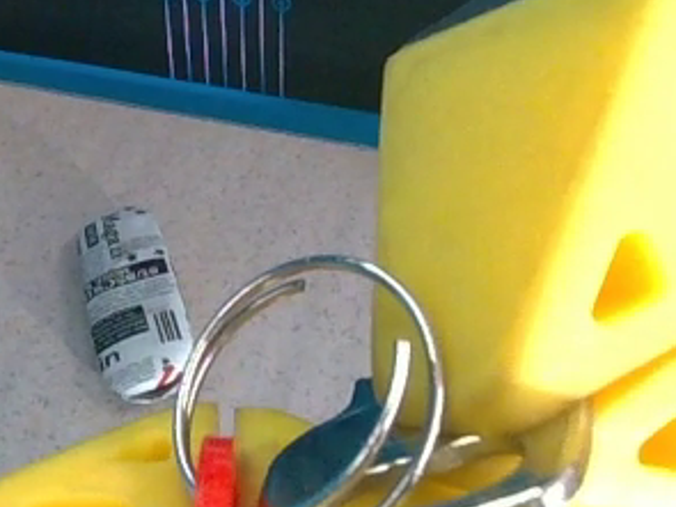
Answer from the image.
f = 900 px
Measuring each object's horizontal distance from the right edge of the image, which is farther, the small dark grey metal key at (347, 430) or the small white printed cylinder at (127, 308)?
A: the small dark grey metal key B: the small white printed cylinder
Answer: B
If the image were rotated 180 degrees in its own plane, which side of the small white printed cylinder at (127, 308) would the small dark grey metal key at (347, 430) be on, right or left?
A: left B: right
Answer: A
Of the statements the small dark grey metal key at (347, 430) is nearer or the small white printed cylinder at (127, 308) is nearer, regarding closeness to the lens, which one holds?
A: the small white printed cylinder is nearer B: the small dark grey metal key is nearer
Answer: B
